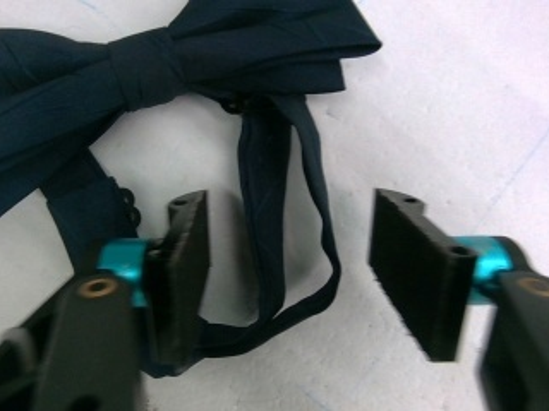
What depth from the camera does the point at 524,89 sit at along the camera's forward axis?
0.405 feet

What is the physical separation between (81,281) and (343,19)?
9.0 centimetres

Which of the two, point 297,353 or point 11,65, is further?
point 297,353

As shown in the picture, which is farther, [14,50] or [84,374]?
[14,50]

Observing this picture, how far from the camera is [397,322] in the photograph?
118 mm

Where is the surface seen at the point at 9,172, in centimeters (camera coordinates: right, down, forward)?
(-6.4, -0.8, 8.6)

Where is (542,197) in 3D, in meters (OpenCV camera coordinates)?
(0.086, -0.002, 0.124)

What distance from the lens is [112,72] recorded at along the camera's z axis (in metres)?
0.089

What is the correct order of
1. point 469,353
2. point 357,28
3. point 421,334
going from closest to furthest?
1. point 421,334
2. point 357,28
3. point 469,353

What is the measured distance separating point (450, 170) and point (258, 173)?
2.41 inches

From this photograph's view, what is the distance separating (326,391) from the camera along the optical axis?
4.53 inches

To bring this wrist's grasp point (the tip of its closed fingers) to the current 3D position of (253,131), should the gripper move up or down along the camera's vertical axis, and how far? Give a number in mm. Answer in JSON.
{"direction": "up", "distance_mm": 28}

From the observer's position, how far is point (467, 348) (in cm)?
12.1

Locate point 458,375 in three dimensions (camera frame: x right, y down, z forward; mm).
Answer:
(58, 54, 121)

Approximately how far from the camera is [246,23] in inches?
3.88

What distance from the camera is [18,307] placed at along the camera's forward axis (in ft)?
0.338

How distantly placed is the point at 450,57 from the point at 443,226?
5.4 centimetres

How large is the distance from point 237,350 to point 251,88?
0.240 feet

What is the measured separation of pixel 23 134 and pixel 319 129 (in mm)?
79

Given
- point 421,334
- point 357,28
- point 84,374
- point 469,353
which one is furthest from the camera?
point 469,353

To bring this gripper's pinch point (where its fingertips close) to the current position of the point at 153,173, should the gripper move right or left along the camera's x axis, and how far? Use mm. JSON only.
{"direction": "left", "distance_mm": 38}

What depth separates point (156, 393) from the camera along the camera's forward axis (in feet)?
0.355

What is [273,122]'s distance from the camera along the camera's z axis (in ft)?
0.348

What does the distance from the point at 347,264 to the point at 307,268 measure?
12 mm

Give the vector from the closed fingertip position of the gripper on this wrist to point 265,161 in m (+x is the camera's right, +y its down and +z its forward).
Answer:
(-0.005, -0.019, -0.005)

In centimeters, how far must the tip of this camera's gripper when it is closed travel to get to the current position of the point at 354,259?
2.5

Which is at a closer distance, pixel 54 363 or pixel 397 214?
pixel 54 363
